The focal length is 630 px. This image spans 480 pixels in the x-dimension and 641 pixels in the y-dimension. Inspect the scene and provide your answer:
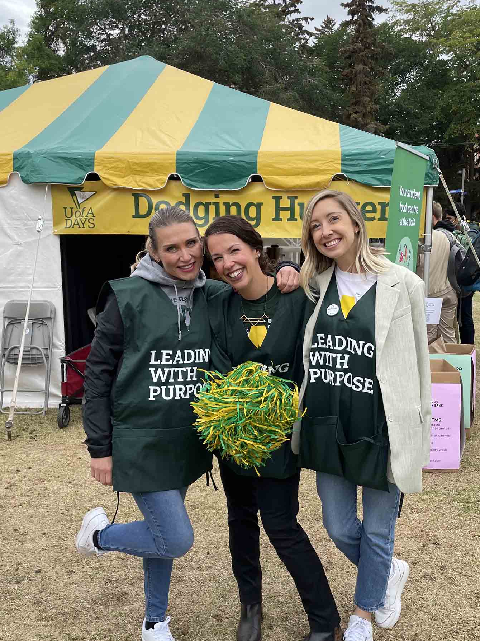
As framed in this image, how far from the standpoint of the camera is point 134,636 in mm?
2684

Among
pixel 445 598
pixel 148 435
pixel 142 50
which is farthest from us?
pixel 142 50

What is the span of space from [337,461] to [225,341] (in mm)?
592

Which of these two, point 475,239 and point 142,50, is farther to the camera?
point 142,50

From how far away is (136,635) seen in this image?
2.69 meters

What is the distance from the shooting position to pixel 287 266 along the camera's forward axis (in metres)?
2.33

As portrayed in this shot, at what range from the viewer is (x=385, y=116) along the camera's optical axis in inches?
1311

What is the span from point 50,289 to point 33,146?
136 cm

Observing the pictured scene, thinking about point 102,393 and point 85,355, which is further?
point 85,355

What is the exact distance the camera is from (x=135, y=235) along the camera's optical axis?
8.06 meters

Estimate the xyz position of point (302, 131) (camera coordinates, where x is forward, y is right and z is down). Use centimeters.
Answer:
(621, 62, -187)

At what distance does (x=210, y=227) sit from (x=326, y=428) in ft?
2.69

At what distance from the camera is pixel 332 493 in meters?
2.33

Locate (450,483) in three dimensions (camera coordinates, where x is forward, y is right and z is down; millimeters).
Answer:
(4288, 1469, 1136)

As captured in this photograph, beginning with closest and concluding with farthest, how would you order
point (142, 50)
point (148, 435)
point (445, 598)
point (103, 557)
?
point (148, 435)
point (445, 598)
point (103, 557)
point (142, 50)

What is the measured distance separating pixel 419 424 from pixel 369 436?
0.60 feet

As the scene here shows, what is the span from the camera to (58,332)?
6290 mm

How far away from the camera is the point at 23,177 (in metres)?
5.98

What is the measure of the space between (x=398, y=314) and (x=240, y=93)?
5.57 meters

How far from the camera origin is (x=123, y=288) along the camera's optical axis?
2.22m

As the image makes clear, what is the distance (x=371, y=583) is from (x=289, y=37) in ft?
89.8

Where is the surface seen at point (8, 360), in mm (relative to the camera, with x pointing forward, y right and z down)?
(6282, -2274, 395)

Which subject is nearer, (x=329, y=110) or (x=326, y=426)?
(x=326, y=426)
